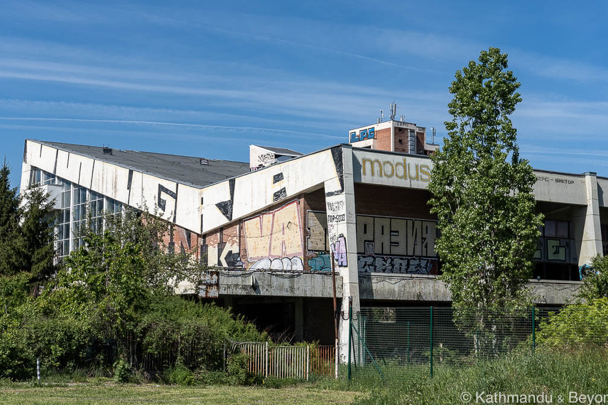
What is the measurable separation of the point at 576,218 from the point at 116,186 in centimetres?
2648

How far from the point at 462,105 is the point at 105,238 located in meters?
14.4

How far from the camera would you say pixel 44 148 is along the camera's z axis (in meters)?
51.4

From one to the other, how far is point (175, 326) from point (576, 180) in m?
23.7

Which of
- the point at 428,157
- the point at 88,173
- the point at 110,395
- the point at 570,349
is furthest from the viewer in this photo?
the point at 88,173

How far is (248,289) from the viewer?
30042 millimetres

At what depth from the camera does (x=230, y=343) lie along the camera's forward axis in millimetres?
25733

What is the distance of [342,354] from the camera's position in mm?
28747

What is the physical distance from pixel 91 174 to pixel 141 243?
14965mm

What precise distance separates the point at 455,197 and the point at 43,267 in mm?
21955

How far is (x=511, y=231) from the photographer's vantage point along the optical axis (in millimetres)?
27303

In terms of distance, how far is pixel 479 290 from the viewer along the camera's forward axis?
89.0 feet

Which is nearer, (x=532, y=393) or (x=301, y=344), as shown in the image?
(x=532, y=393)

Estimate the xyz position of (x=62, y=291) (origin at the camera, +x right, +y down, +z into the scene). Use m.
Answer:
(-8.35, 3.06, 24.98)

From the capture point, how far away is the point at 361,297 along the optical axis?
31702 millimetres

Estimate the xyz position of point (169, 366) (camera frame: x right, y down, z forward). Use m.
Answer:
(-4.65, 5.67, 25.03)

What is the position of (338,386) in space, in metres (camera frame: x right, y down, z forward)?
(1.14, 6.13, 24.15)

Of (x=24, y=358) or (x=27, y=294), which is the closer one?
(x=24, y=358)

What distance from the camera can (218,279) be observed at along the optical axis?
2961 cm

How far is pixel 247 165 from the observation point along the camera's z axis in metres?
58.2

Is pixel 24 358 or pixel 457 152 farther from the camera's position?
pixel 457 152

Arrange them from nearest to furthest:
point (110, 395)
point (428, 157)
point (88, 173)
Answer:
point (110, 395) → point (428, 157) → point (88, 173)

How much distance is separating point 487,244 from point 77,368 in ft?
50.3
